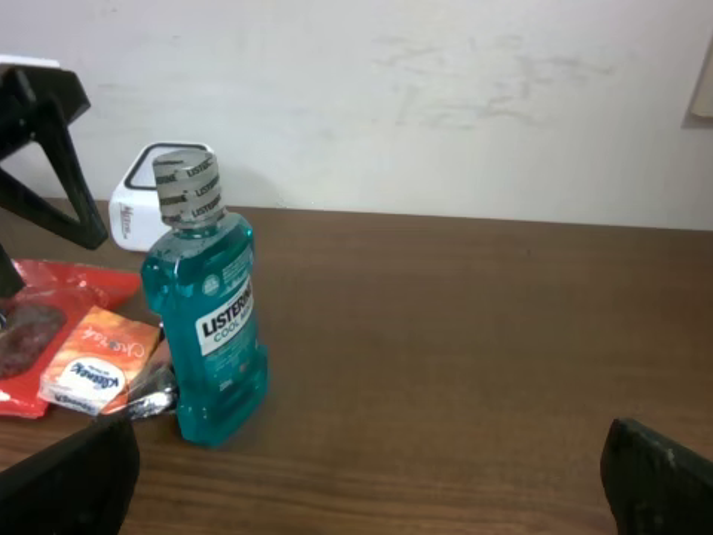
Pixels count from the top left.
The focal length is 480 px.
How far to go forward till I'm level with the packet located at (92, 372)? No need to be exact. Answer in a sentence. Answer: The along-axis distance from the fingertips to the packet located at (92, 372) works out to 7 in.
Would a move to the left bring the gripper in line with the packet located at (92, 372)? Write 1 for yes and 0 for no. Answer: 1
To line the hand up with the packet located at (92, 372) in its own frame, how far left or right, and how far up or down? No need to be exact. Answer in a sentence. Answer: To line the gripper up with the packet located at (92, 372) in its own frame, it should move 7 in to the left and 5 in down.
